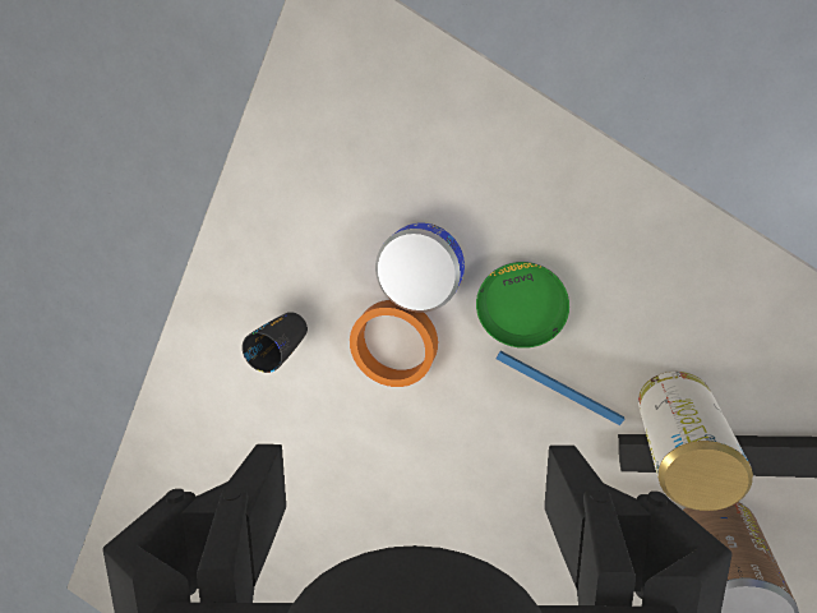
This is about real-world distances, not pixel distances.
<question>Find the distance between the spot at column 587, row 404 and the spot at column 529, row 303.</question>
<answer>12.4 cm</answer>
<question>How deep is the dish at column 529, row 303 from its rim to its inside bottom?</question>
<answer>1.3 cm</answer>
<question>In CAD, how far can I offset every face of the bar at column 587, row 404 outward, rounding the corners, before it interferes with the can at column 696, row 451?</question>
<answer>1.7 cm</answer>
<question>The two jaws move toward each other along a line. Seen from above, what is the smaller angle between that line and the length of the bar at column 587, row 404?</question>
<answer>25 degrees</answer>
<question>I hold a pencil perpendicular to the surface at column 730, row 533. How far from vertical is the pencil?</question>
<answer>90 degrees</answer>
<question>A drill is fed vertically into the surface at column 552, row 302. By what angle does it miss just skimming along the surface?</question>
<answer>90 degrees</answer>
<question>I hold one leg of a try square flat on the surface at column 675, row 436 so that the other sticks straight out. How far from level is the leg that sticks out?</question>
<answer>0 degrees</answer>
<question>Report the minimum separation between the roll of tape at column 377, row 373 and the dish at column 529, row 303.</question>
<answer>5.3 cm</answer>
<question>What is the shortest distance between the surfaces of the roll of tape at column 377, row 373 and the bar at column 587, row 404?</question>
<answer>6.3 cm</answer>
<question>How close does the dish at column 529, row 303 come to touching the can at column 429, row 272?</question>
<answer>1.9 cm</answer>
